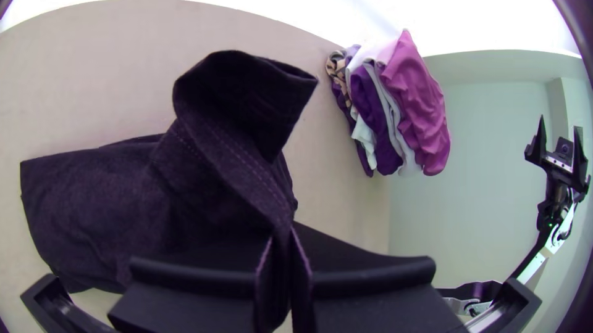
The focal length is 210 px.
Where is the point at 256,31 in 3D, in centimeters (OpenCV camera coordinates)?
(-4.3, -23.9, 30.9)

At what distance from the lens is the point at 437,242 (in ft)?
3.247

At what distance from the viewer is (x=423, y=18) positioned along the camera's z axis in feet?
1.385

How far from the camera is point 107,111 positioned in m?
0.178

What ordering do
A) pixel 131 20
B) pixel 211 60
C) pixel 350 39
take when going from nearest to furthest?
pixel 211 60 < pixel 131 20 < pixel 350 39

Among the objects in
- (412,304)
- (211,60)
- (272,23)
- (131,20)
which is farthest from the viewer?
(272,23)

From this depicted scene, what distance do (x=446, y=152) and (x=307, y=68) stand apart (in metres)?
0.399

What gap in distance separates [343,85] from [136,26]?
40.4 centimetres

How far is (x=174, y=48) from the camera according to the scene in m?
0.225

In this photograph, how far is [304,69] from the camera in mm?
386

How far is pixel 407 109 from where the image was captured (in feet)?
1.139

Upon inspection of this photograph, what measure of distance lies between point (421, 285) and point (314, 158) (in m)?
0.373

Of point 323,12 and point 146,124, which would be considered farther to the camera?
point 323,12

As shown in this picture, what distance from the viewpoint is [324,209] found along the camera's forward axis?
16.92 inches

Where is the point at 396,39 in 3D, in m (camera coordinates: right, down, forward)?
(0.229, -0.261, 0.321)

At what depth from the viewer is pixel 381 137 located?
0.437 metres

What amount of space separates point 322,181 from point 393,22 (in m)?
0.559

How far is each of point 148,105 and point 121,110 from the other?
1.41 inches

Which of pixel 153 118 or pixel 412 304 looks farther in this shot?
pixel 153 118

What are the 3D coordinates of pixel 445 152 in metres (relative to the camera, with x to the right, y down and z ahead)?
(0.410, -0.045, 0.415)

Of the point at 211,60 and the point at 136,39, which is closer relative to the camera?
the point at 211,60

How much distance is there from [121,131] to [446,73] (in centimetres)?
152.3

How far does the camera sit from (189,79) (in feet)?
0.272
